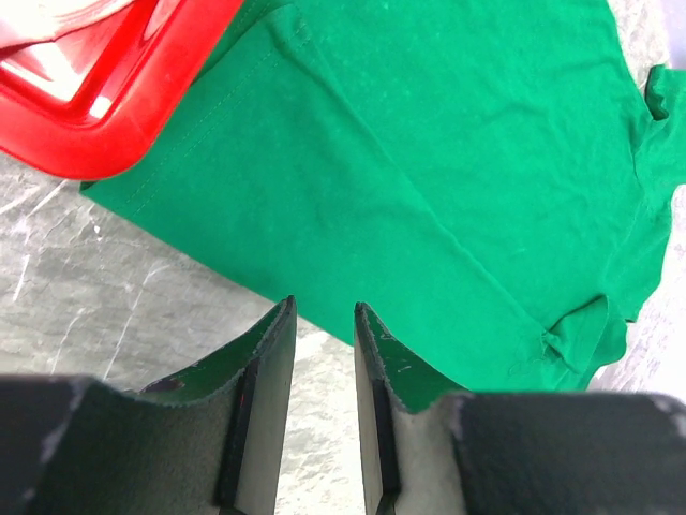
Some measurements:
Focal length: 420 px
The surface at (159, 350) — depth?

About 215 mm

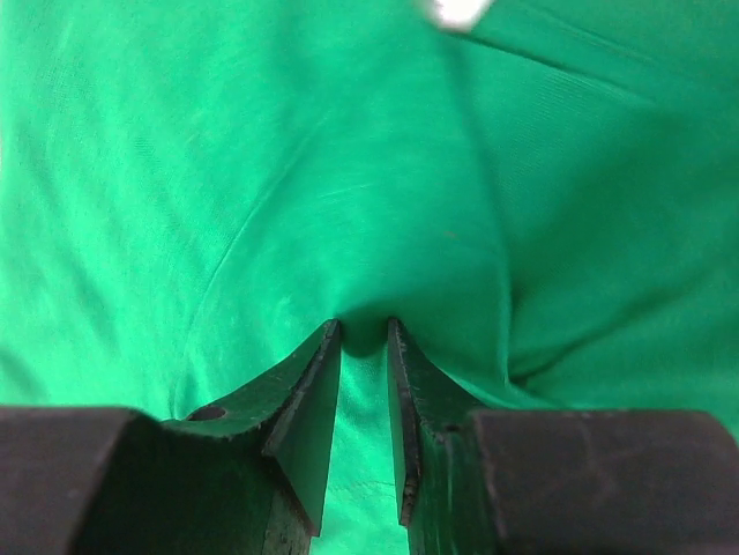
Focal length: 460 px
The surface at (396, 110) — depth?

About 119 mm

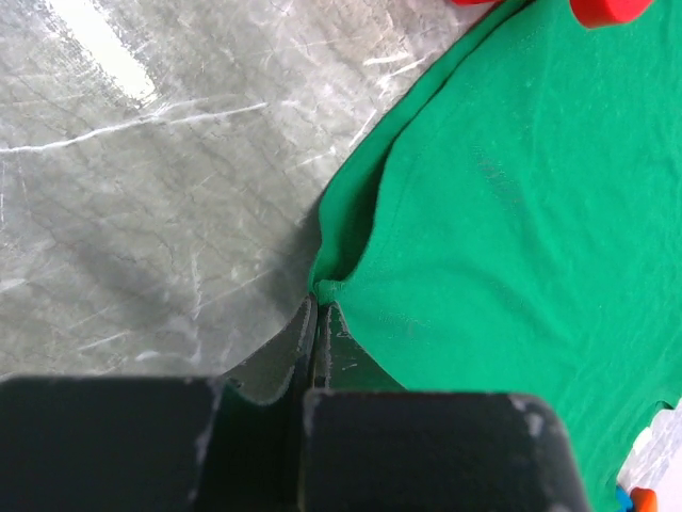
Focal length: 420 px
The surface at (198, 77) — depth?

About 140 mm

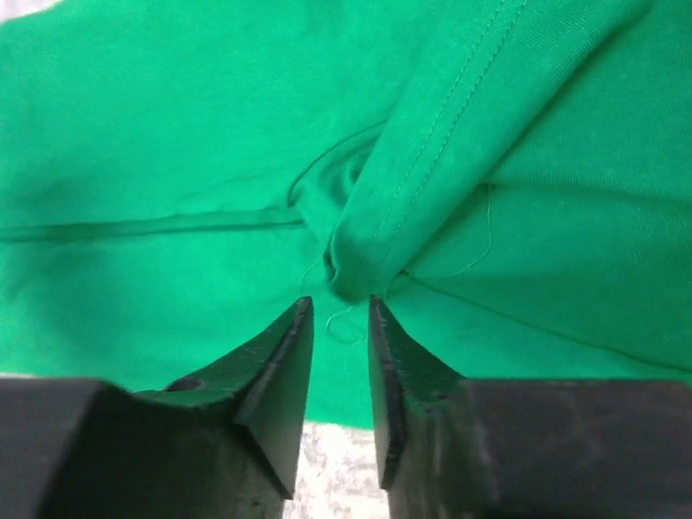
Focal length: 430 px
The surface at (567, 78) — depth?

About 129 mm

